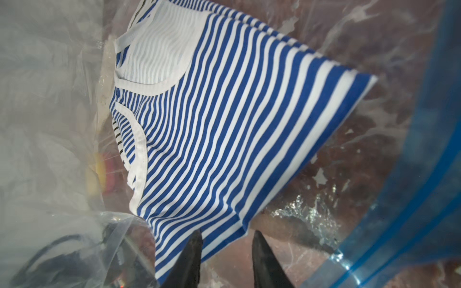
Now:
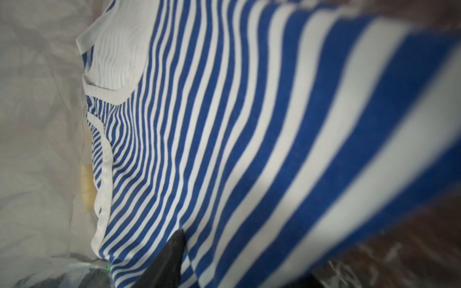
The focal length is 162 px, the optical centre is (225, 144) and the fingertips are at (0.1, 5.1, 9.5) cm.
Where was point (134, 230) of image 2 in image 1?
[168, 191]
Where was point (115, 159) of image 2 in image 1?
[148, 138]
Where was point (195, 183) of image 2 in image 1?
[226, 147]
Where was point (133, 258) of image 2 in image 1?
[168, 210]
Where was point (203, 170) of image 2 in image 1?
[231, 138]
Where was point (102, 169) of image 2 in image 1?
[135, 147]
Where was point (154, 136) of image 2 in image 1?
[189, 119]
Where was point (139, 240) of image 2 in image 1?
[172, 198]
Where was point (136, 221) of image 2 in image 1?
[169, 184]
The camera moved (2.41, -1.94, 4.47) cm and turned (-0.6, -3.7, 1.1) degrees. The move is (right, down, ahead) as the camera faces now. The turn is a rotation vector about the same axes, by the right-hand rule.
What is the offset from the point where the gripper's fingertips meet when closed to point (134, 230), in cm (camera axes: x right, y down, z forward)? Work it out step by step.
In image 1: (168, 191)
Lens distortion: small
Without the rotation = (168, 191) rotated by (0.6, 3.7, -1.1) degrees = (181, 189)
Parallax in x = 181 - 134 = 47 px
Pixels from centre = 181 - 225 = -44 px
Depth = (focal length * move right - pixels from centre * move ahead) / parallax = (162 * 2.41 - (-44) * 4.47) / 47 = (390.42 - (-196.68)) / 47 = 587.1 / 47 = 12.5 cm
Right of the camera ≈ -7.0 cm
Down from the camera ≈ 6.2 cm
Offset = (right, down, depth) - fingertips = (-7.0, 6.2, 12.5) - (0.1, 5.1, 9.5) = (-7.1, 1.1, 3.0) cm
Between the fingers? no
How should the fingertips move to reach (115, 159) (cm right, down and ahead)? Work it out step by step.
In image 1: (148, 138)
Lens distortion: small
Without the rotation = (148, 138) rotated by (0.6, 3.7, -1.1) degrees = (160, 138)
Parallax in x = 160 - 115 = 45 px
Pixels from centre = 160 - 225 = -65 px
Depth = (focal length * move right - pixels from centre * move ahead) / parallax = (162 * 2.41 - (-65) * 4.47) / 45 = (390.42 - (-290.55)) / 45 = 680.97 / 45 = 15.1 cm
Right of the camera ≈ -10.2 cm
Down from the camera ≈ 1.2 cm
Offset = (right, down, depth) - fingertips = (-10.2, 1.2, 15.1) - (0.1, 5.1, 9.5) = (-10.3, -3.9, 5.6) cm
Between the fingers? no
